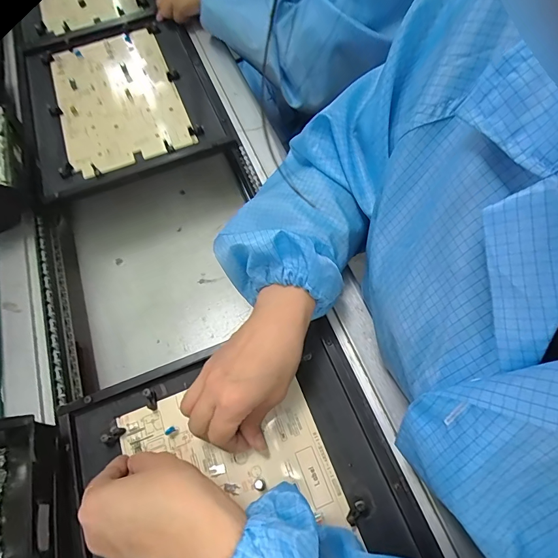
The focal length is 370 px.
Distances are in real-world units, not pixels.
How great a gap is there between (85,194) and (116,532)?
373 mm

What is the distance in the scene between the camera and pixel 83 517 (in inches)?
9.47

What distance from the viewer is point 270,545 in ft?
0.687

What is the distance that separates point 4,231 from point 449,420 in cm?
49.2

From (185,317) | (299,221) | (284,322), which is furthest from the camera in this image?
(185,317)

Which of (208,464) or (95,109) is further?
(95,109)

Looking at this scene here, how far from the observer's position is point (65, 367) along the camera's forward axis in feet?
1.240

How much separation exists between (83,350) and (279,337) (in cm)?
29.9

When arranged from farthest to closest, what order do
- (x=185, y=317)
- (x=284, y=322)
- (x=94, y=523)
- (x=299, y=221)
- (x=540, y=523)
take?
(x=185, y=317) > (x=299, y=221) > (x=284, y=322) > (x=94, y=523) > (x=540, y=523)

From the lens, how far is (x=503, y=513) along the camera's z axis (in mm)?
197

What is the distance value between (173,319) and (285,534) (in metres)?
0.345

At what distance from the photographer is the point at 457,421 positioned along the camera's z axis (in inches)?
7.83

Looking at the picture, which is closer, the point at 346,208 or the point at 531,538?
the point at 531,538

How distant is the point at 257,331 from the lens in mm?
311

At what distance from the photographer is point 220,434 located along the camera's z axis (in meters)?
0.296

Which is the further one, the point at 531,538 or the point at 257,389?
the point at 257,389

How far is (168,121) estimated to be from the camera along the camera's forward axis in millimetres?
528

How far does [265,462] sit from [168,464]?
0.316 ft

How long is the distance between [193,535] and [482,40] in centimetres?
33.5

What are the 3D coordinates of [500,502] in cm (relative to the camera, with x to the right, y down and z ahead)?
(11.8, 11.9, 19.6)

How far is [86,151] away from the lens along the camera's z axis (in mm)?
527

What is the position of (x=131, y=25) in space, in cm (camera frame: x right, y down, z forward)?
(-23.9, -41.0, 59.6)

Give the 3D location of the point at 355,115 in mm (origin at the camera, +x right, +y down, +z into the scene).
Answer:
(76, -163, 369)
